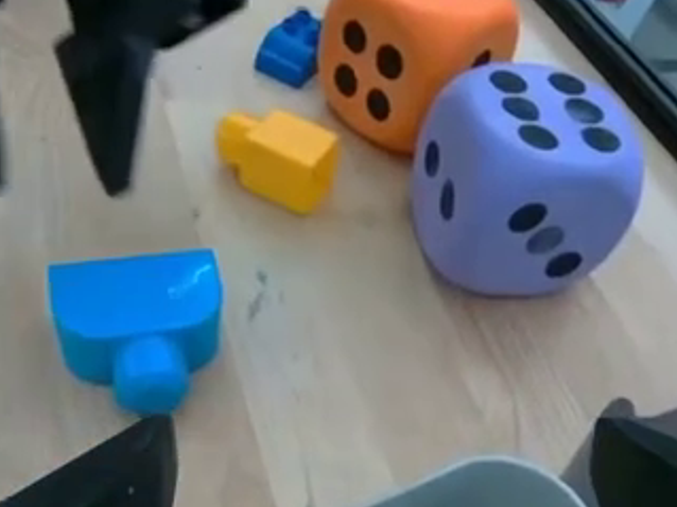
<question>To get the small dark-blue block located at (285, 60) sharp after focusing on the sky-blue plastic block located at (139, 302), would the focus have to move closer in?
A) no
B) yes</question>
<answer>A</answer>
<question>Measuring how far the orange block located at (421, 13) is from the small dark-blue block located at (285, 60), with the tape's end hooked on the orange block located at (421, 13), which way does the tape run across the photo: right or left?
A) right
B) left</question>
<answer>B</answer>
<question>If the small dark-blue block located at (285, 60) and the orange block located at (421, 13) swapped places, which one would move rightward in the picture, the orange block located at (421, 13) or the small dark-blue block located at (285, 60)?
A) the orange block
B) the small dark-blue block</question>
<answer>B</answer>
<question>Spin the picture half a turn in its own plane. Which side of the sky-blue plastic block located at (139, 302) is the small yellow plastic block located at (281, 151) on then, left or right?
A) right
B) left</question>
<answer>B</answer>
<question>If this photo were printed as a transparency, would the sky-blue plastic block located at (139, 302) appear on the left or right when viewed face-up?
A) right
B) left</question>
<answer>B</answer>
